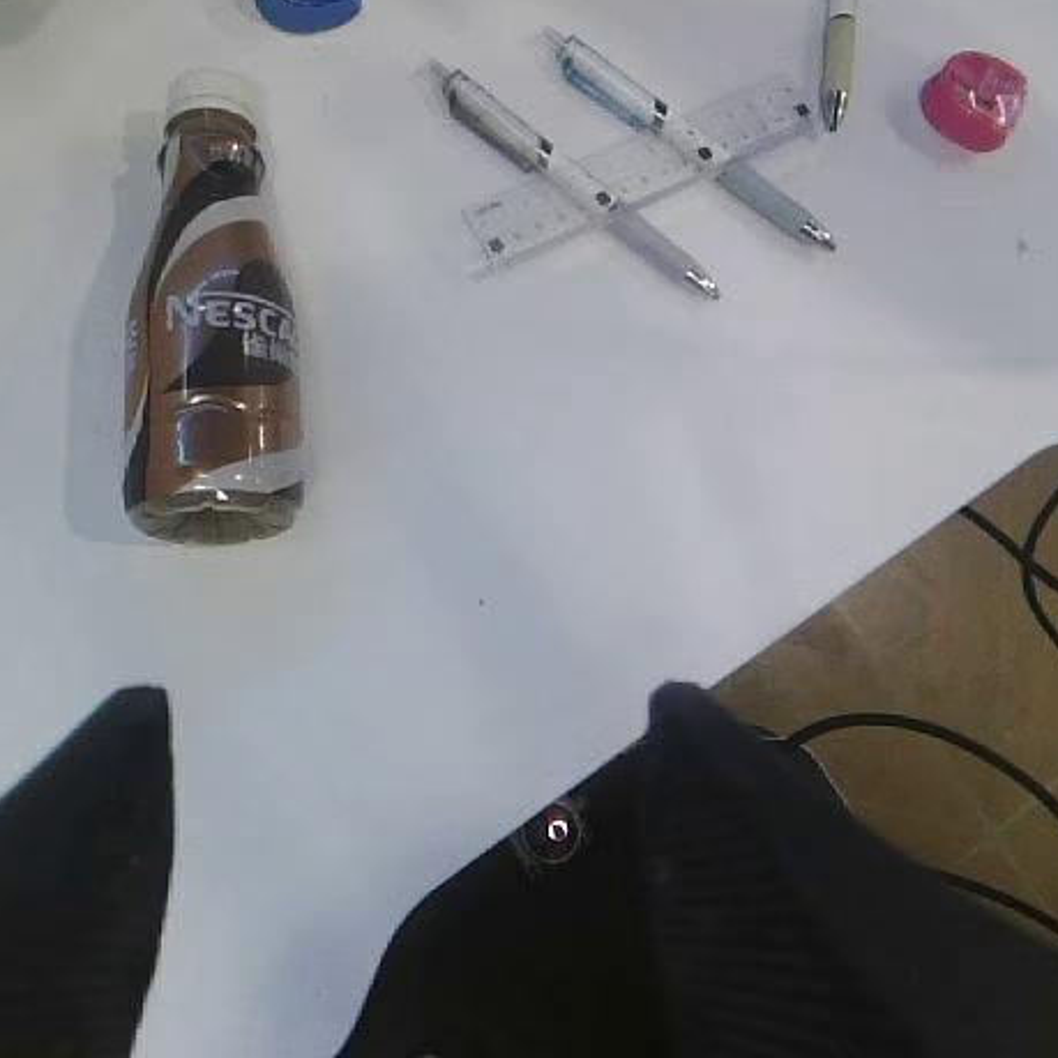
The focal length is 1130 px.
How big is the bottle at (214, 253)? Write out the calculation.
Real size: about 16.6 cm
Opposite edges: (214, 72), (214, 542)
Size in pixels = 542 - 72 = 470 px
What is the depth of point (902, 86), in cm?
49.8
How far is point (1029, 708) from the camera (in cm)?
115.6
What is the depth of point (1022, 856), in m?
1.11
